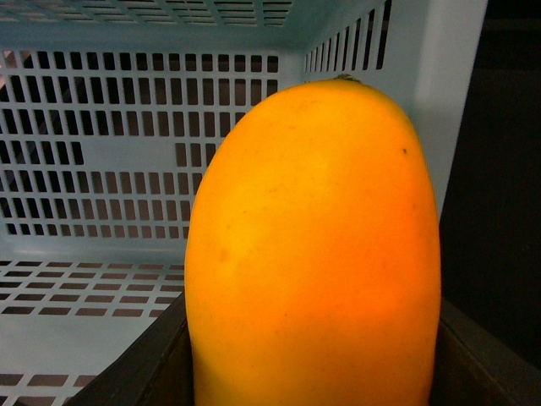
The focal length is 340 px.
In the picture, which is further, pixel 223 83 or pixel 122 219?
pixel 122 219

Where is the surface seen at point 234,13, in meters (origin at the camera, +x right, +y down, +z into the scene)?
(-0.024, -0.130, 0.225)

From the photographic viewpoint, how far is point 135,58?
0.883ft

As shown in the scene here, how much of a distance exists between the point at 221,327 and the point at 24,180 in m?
0.322

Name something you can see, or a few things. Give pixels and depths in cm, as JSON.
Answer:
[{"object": "mango", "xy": [317, 255], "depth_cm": 6.2}, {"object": "basket", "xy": [102, 161], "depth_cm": 30.1}]

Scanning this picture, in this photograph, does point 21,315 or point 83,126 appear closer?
point 21,315

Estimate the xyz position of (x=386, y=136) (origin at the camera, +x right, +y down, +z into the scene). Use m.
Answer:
(0.023, -0.014, 0.066)

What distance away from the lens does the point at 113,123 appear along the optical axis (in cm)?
29.2

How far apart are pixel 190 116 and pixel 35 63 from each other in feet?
0.421

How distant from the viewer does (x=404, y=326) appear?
0.065 metres

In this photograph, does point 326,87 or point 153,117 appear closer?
point 326,87

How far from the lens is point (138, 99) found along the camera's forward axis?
0.281 metres

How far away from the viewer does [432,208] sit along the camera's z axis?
0.070 metres

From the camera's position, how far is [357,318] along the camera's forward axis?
0.204ft

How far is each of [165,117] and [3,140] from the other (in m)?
0.143

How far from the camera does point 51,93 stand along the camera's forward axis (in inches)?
11.06

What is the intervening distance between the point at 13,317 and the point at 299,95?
0.292 metres

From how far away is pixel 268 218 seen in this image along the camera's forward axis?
0.207 feet
